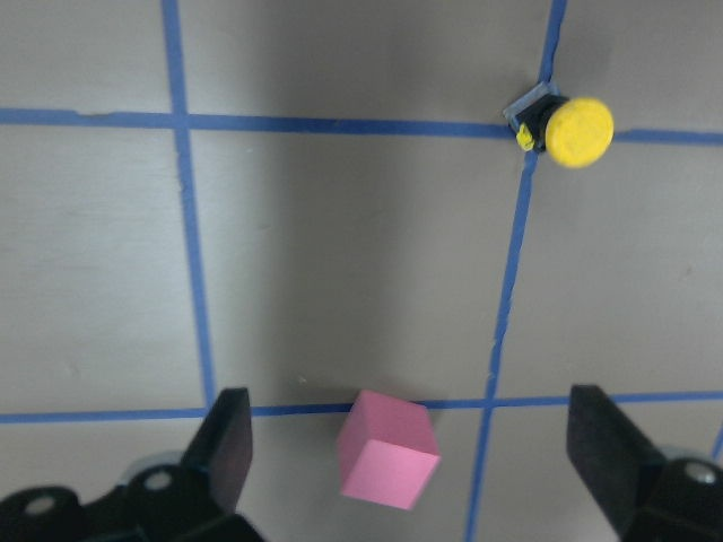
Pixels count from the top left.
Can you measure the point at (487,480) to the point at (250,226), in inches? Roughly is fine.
That's roughly 13 in.
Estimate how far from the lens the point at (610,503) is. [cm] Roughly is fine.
Close to 12 cm.
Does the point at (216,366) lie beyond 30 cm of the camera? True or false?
true
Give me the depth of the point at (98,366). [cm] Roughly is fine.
41 cm.
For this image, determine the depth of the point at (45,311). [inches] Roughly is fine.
It's roughly 15 in from the lens.
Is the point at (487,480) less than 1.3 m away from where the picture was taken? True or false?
true
